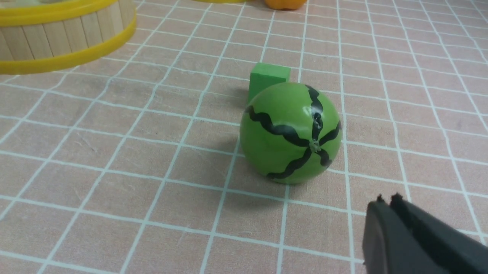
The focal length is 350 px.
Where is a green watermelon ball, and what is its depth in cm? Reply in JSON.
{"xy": [290, 122], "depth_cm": 23.2}
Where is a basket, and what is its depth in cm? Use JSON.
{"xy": [58, 35], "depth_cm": 35.9}
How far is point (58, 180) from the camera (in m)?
0.271
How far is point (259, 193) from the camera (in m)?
0.274
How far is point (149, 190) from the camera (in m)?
0.269
